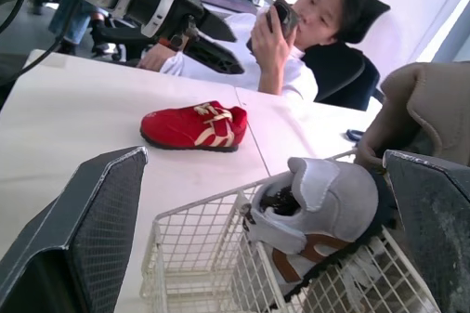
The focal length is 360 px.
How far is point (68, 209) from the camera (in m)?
0.065
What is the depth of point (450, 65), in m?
0.226
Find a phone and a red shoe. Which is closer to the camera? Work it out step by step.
Phone: pixel (290, 17), depth ≈ 81.7 cm
Red shoe: pixel (211, 127), depth ≈ 55.0 cm
Compare the depths: 55.0 < 81.7
Answer: red shoe
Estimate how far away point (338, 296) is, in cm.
27.7
